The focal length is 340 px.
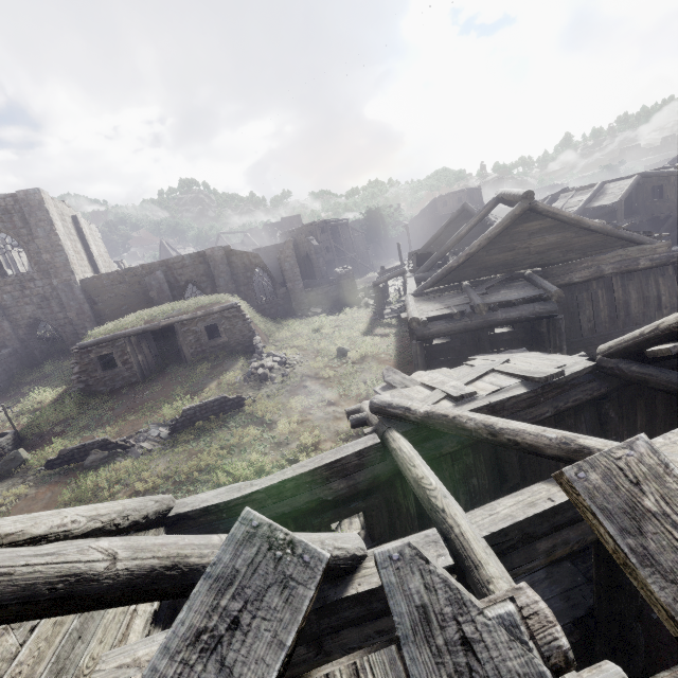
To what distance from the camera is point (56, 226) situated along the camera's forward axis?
74.4 ft

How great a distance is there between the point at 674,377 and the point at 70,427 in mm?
20843

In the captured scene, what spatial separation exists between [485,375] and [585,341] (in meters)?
7.78

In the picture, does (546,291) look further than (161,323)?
No

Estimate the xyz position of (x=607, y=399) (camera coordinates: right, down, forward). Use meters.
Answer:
(5.58, 1.27, 7.04)

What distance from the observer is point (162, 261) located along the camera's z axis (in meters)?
25.1

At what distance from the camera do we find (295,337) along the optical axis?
21.3m

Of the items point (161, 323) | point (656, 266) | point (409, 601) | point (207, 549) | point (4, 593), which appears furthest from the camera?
point (161, 323)

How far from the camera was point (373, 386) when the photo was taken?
14.7 metres

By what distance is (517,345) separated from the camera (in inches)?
530

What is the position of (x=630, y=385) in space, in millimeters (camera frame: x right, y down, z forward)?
(6097, 963, 7082)

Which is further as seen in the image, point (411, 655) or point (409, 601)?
point (409, 601)

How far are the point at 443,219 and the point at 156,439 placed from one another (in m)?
58.0

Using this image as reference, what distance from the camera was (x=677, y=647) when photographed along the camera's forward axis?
6004mm

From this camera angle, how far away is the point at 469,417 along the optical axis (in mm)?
5570

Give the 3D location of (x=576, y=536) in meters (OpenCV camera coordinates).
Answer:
(2.95, 2.45, 4.20)

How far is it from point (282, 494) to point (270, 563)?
17.7ft

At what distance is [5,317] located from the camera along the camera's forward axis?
22.4 metres

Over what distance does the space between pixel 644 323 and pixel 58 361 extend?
3250cm

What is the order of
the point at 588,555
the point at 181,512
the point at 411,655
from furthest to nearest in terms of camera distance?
the point at 588,555 > the point at 181,512 > the point at 411,655

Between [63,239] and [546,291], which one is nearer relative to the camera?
[546,291]

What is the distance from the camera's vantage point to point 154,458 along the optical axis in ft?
42.0

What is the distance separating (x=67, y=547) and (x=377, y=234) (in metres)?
70.7
